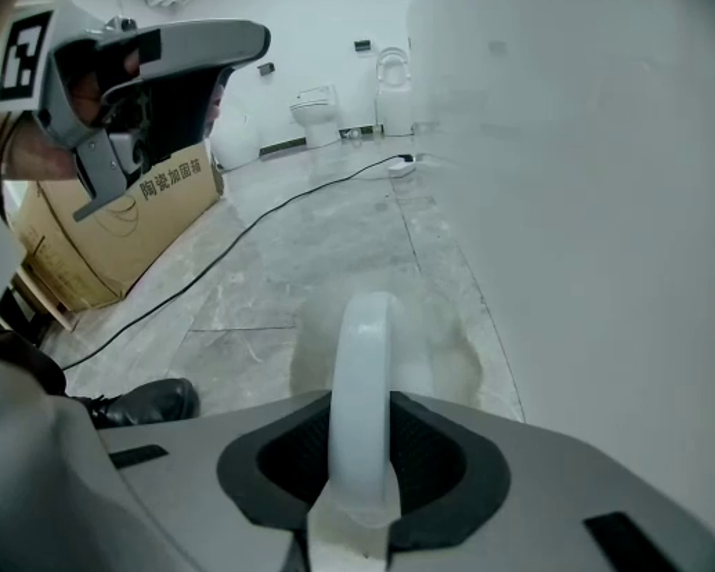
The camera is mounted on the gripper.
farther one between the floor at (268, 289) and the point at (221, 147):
The point at (221, 147)
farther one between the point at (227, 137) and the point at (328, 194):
The point at (227, 137)
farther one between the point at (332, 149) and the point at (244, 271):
The point at (332, 149)
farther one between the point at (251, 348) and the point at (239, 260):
The point at (239, 260)
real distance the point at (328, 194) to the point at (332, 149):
124.4 cm
